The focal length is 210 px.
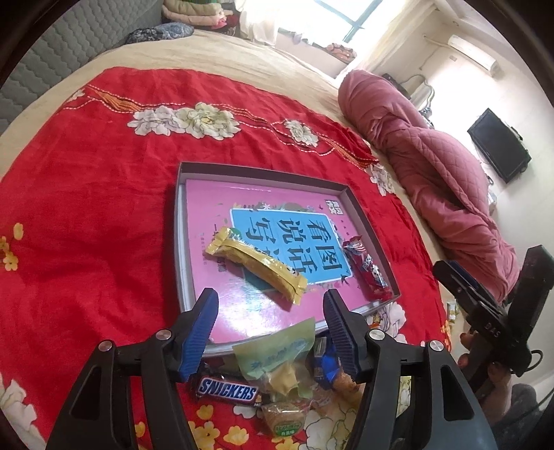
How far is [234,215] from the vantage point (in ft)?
0.885

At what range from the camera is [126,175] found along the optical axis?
216 mm

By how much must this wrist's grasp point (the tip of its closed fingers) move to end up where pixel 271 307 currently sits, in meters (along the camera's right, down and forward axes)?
(-0.001, 0.042, 0.093)

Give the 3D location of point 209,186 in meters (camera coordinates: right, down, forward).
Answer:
(-0.086, -0.069, 0.276)

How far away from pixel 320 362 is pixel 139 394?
165mm

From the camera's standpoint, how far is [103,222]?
0.178 m

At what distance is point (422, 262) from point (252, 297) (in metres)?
0.470

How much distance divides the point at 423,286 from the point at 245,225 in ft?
1.336

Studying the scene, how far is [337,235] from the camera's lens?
1.105 feet

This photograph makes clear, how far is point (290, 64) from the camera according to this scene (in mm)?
963

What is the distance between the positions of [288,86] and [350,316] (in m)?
0.859

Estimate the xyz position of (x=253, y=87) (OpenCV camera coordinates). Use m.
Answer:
(-0.055, -0.428, 0.501)

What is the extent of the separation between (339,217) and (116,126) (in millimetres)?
421

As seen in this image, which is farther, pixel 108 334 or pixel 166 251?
pixel 166 251

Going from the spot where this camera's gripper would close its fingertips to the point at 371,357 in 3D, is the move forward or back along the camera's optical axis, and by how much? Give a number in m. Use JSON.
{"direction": "back", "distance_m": 0.064}

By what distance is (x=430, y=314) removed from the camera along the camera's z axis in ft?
1.126

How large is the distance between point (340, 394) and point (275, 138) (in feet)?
1.415

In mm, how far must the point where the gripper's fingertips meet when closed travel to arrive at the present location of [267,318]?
99

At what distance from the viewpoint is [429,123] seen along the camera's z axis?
1.938 m

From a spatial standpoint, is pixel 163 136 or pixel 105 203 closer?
pixel 105 203

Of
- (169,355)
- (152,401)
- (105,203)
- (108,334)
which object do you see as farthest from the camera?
(105,203)

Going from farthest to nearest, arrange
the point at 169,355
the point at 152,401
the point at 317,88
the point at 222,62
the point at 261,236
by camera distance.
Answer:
the point at 317,88 → the point at 222,62 → the point at 261,236 → the point at 169,355 → the point at 152,401

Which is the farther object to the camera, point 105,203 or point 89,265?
point 105,203

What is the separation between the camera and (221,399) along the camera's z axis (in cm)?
14.8

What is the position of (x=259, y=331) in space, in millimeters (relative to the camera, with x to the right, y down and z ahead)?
(-14, 96, 204)

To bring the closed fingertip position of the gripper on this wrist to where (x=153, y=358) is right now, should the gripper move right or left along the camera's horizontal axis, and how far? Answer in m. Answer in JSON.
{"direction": "left", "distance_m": 0.043}

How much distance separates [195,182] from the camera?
0.877 feet
